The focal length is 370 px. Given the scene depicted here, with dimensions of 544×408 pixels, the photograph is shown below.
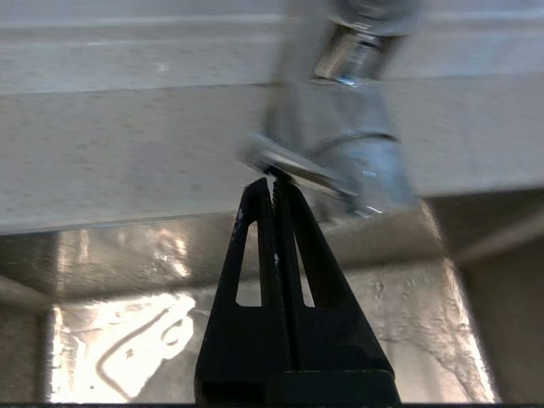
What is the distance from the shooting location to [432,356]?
447mm

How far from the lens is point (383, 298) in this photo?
17.97 inches

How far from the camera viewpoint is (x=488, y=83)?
1.051ft

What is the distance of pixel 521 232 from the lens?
35.2cm

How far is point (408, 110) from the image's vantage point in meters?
0.307

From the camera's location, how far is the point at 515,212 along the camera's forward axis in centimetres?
33.1

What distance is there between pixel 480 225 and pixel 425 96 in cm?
12.7

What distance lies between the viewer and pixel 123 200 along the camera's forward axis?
235mm

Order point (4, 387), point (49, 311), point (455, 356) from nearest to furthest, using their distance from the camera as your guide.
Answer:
point (4, 387) < point (49, 311) < point (455, 356)

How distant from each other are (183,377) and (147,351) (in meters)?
0.048

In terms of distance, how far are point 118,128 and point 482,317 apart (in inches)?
16.26

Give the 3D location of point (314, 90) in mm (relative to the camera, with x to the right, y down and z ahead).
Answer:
(21, -57, 189)

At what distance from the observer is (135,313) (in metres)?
0.391

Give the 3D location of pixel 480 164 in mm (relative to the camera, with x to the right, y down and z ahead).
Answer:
(164, -31, 305)

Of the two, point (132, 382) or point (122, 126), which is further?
point (132, 382)

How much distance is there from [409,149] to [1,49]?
286 millimetres

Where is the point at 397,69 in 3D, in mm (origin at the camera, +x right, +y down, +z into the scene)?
(93, -100, 285)

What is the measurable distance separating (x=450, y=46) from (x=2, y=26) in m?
0.285

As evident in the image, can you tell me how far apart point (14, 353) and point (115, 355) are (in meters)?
0.097

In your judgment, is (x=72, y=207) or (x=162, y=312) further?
(x=162, y=312)

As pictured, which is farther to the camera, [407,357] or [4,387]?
[407,357]

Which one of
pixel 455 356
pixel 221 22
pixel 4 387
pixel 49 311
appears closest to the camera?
pixel 221 22

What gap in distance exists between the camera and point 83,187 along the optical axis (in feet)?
0.763
